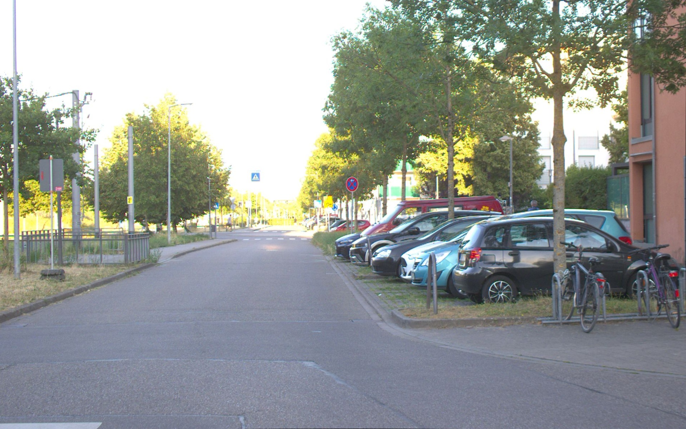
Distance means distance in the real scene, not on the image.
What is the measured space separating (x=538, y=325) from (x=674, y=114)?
15.6 meters

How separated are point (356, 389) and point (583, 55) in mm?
7473

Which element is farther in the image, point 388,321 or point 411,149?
point 411,149

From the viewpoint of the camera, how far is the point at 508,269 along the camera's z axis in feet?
66.2

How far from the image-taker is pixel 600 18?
16.9 meters

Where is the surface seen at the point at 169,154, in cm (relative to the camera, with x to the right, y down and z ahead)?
(-1081, -349, 7738)

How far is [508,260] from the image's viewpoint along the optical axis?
2025 centimetres

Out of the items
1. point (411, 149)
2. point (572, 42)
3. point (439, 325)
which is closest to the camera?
point (572, 42)

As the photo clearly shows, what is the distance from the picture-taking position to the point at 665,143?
3181cm

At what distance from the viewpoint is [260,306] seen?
21.7 meters

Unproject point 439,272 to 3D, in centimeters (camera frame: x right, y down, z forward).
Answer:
(183, 115, 2267)

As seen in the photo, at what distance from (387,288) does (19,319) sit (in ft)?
30.6

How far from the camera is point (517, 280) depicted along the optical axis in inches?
798

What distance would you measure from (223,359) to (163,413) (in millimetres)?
3873

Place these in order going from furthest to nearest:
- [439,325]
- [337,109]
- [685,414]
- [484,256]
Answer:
[337,109], [484,256], [439,325], [685,414]

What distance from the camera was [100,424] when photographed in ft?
30.0

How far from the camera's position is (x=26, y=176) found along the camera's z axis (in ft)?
93.1

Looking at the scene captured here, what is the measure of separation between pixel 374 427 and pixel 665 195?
77.6ft

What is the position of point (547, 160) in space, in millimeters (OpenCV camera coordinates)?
(13409, -3169, 79252)

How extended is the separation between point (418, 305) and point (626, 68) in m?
6.38

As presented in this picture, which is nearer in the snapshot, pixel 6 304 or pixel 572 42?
pixel 572 42

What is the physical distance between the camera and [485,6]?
731 inches

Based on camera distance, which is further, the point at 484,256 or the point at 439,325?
the point at 484,256
